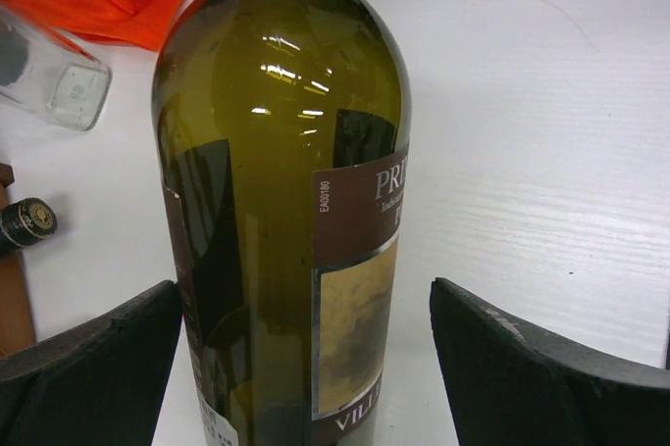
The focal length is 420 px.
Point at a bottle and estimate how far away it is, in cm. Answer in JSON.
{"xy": [282, 100], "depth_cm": 9.4}
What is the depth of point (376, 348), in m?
0.133
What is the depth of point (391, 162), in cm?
10.5
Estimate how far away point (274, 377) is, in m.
0.125
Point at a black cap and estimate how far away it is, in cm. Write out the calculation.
Position in the image: (22, 224)
Edges: (1, 211), (18, 249)
Span in pixels = √((18 − 1)² + (249 − 211)²) = 42 px
True span ≈ 2.6 cm
Depth = focal length × true span / span in pixels = 420 × 2.6 / 42 = 26.0 cm
